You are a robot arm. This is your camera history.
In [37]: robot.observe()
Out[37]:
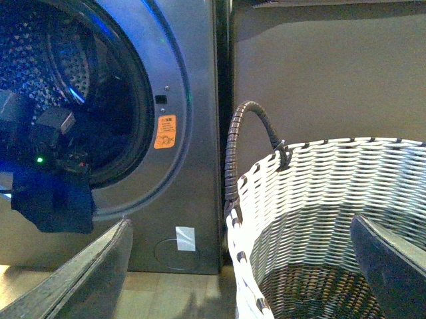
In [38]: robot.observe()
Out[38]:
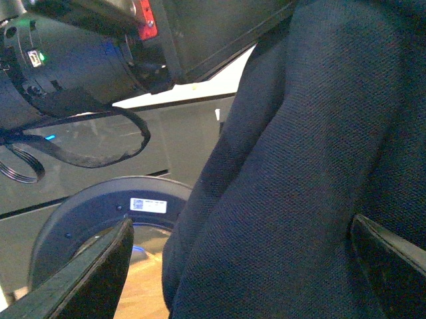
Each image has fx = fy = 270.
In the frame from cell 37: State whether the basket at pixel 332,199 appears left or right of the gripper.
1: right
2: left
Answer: 1
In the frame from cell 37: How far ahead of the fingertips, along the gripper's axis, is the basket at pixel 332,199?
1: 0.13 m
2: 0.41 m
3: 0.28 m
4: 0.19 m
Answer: 3
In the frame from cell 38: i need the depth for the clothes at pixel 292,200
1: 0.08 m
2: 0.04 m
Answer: 1
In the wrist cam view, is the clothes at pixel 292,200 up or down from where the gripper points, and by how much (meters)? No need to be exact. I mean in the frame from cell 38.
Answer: up by 0.02 m
